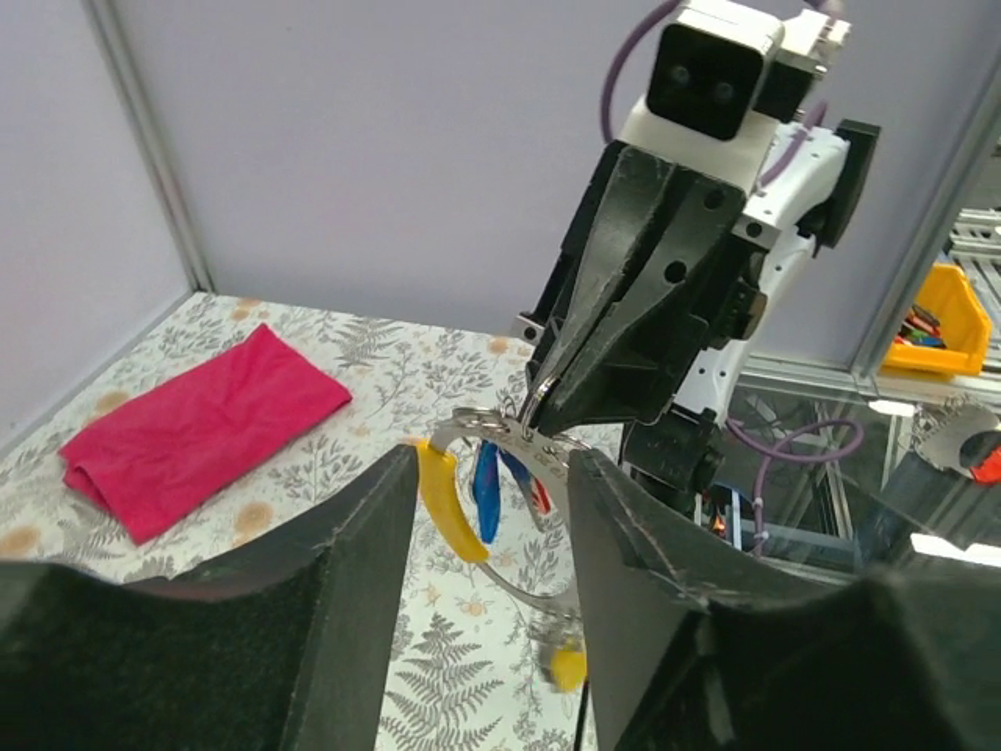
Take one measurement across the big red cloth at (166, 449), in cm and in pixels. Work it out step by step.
Real span ≈ 29.2 cm
Edges: (94, 500), (301, 356)
Span in pixels = √((301 − 94)² + (500 − 356)²) = 252 px
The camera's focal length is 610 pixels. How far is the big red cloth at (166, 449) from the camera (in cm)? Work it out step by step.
Distance from the camera = focal length × real span ÷ span in pixels = 610 × 29.2 ÷ 252 = 70.7 cm
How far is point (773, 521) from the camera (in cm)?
64.2
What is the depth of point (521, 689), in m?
0.509
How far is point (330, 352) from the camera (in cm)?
85.6
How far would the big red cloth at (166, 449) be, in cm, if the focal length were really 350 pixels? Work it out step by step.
Distance from the camera = focal length × real span ÷ span in pixels = 350 × 29.2 ÷ 252 = 40.6 cm
